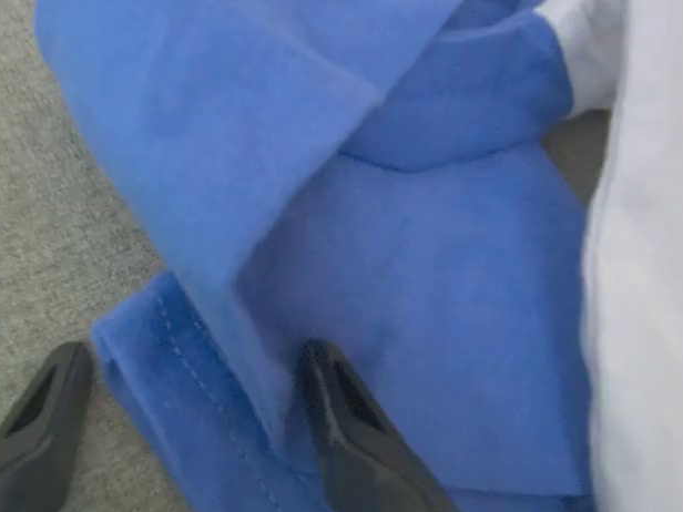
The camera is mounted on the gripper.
How far off is the spot at pixel (14, 365) from whoever took this picture? I need it in mm.

88

How far off is the spot at pixel (468, 52) from whoever took this picture? I need it in mm.

118

How far off is the spot at pixel (72, 102) from whoever took this picture? I need it in mm.

82

How far off is the spot at pixel (62, 276) from whoever took this picture? I need it in mm.

99

How far off is the spot at pixel (207, 70) from whoever took this picture? I need it in mm.

76

